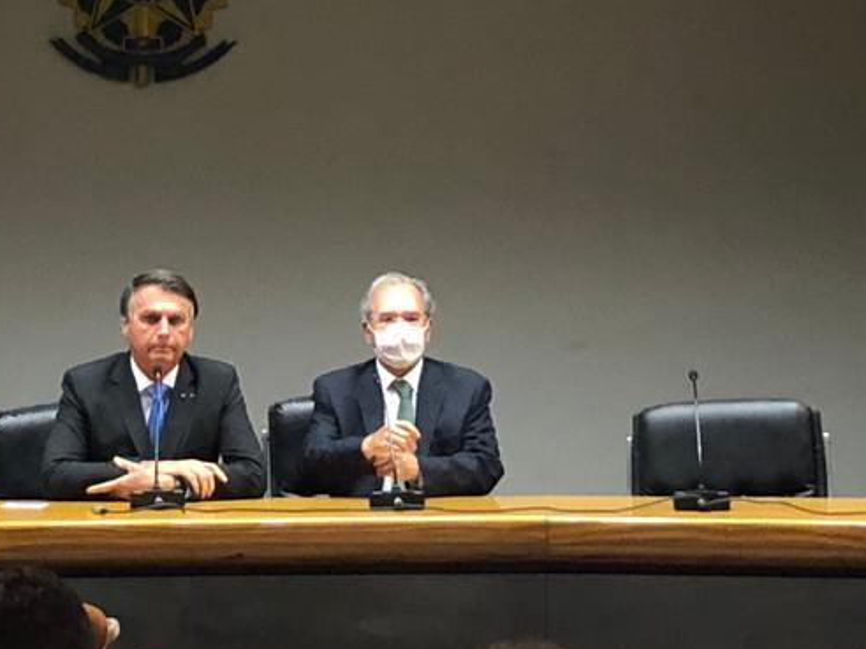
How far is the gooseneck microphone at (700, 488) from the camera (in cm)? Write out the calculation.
Opposite edges: (698, 371), (682, 511)
True size parallel to the image plane ≈ 30.2 cm
Apparent size = √((698 − 682)² + (511 − 371)²) = 141 px
Focal length ≈ 2460 px
Depth = focal length × true size / apparent size = 2460 × 30.2 / 141 = 526.9 cm
